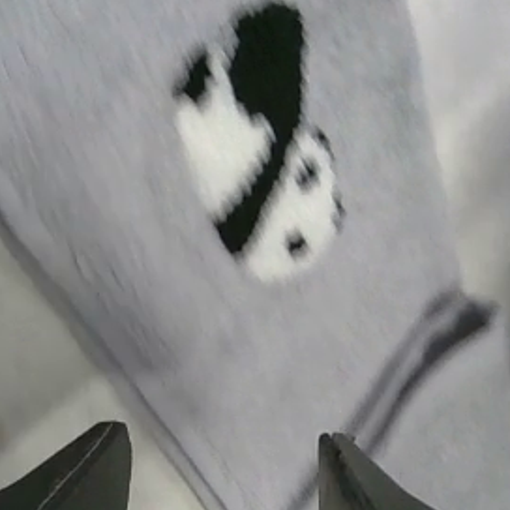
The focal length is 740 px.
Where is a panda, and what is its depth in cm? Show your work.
Position in the image: (259, 164)
Opposite edges: (230, 38), (288, 278)
Span in the image = √((288 − 230)² + (278 − 38)²) = 247 px
Physical span ≈ 6.6 cm
Depth = focal length × physical span / span in the image = 740 × 6.6 / 247 = 19.8 cm
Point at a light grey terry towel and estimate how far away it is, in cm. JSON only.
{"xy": [167, 90], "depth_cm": 16.0}
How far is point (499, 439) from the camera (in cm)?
35.9
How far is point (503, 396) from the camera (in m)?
0.346
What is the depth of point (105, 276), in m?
0.162
